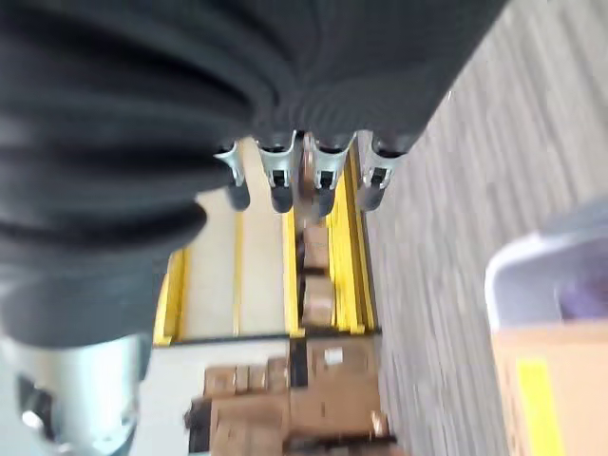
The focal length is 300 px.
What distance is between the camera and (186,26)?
5.2 cm

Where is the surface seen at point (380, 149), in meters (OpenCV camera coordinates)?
(0.036, -0.037, 0.119)

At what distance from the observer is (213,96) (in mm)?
65

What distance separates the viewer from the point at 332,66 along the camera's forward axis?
0.230 feet

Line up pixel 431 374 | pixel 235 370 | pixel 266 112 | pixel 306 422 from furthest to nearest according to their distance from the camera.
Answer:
1. pixel 235 370
2. pixel 306 422
3. pixel 431 374
4. pixel 266 112

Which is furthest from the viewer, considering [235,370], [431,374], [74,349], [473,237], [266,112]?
[235,370]

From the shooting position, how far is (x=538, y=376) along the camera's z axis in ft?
1.043

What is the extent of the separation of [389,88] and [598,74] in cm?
100.7

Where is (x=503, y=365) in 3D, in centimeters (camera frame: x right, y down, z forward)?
(25.7, 14.7, 36.2)

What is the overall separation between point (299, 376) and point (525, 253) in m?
1.572

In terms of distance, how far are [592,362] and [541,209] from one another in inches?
29.99

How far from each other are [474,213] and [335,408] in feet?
4.178

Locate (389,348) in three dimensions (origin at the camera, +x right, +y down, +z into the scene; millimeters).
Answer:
(582, 609, 1736)

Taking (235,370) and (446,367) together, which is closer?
(446,367)

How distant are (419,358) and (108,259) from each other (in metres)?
1.600

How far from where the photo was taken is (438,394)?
1290mm

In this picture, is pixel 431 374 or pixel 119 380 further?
pixel 431 374

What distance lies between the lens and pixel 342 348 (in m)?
1.816

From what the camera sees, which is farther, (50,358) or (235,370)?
(235,370)

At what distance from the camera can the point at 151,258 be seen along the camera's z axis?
0.386 ft

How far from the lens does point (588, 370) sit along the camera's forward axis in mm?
266

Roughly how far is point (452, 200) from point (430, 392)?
2.782 ft

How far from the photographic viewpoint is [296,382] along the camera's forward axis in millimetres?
1726
